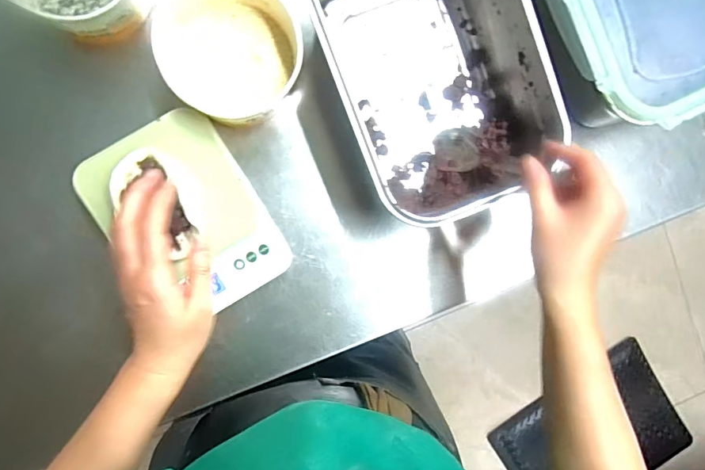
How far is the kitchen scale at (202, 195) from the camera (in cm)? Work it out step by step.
Endpoints: (127, 135), (235, 303)
Actual span ≈ 19.9 cm
Span in the image = √((235 − 127)² + (303 − 135)²) = 200 px
Focal length ≈ 440 px
Depth = focal length × actual span / span in the image = 440 × 19.9 / 200 = 43.8 cm
